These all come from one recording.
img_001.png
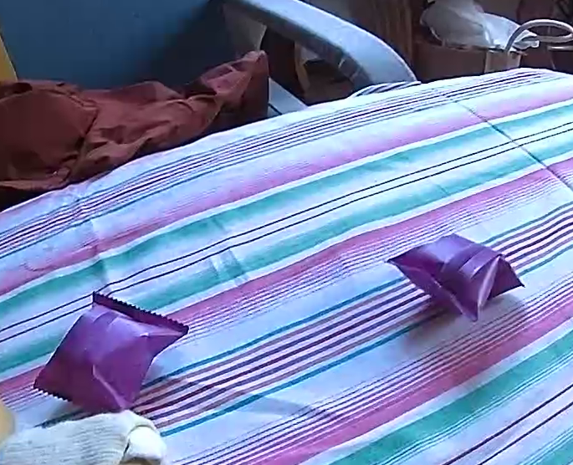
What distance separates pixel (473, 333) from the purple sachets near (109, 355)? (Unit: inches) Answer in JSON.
{"result_in": 7.2}
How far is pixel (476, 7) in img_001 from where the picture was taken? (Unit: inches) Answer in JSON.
{"result_in": 34.4}
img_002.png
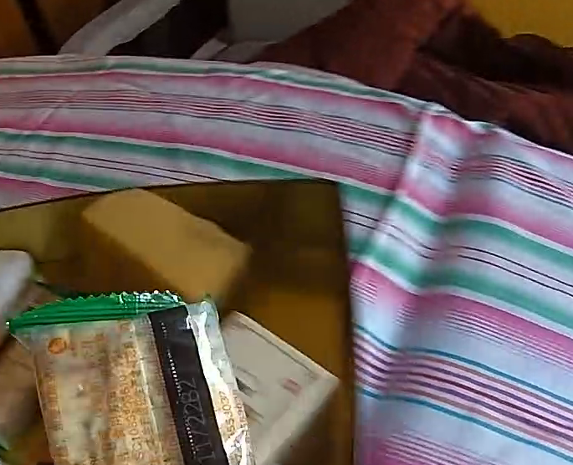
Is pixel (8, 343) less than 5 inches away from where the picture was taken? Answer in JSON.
{"result": false}
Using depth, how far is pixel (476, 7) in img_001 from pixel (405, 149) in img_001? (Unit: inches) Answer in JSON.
{"result_in": 26.7}
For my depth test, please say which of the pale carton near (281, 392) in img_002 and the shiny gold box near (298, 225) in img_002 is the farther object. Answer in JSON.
{"result": "shiny gold box"}
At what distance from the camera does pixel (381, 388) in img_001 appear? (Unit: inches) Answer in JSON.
{"result_in": 9.1}
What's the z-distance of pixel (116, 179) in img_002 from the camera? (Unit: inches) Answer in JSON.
{"result_in": 15.0}
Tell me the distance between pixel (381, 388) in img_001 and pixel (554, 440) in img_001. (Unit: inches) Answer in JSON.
{"result_in": 3.6}
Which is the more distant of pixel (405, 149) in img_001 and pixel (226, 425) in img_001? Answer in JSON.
{"result": "pixel (405, 149) in img_001"}
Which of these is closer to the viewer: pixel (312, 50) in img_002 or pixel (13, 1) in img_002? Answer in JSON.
{"result": "pixel (312, 50) in img_002"}
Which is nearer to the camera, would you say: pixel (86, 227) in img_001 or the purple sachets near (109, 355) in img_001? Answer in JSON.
{"result": "purple sachets near (109, 355) in img_001"}
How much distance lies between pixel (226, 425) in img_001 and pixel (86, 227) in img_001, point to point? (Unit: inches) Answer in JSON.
{"result_in": 7.3}
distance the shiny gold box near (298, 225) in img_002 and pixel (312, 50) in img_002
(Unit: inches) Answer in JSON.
{"result_in": 12.7}
